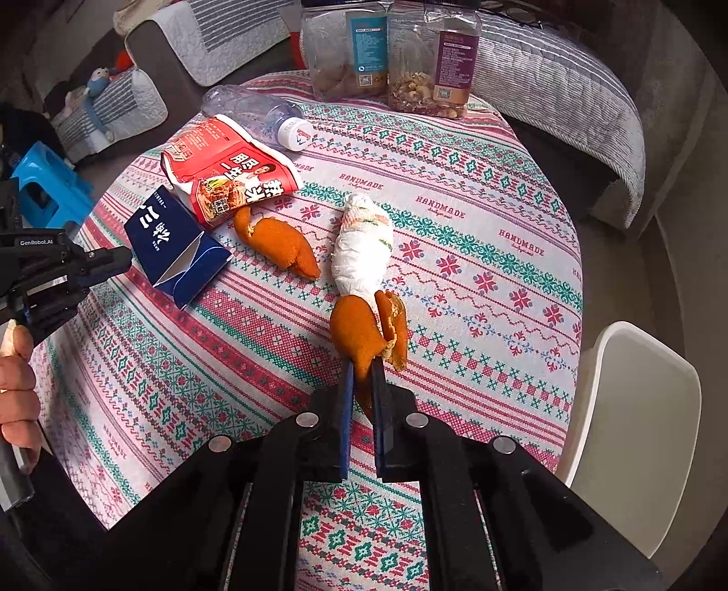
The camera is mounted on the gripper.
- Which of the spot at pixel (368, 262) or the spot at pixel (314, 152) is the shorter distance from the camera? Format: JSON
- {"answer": "spot at pixel (368, 262)"}
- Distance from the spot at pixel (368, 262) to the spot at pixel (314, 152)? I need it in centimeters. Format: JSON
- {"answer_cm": 15.7}
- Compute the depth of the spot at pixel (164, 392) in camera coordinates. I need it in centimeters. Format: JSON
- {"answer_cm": 16.0}
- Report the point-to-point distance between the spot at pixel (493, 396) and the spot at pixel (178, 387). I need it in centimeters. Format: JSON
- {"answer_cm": 21.4}
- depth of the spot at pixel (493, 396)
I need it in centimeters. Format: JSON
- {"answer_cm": 15.0}
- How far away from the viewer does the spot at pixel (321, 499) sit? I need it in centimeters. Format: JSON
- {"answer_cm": 13.1}
